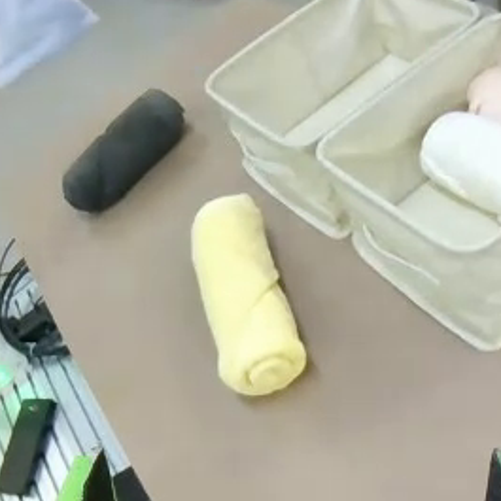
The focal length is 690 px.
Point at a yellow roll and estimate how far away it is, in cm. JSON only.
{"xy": [261, 356], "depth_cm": 62.6}
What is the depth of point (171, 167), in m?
0.96
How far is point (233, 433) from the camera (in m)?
0.67
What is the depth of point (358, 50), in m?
0.89
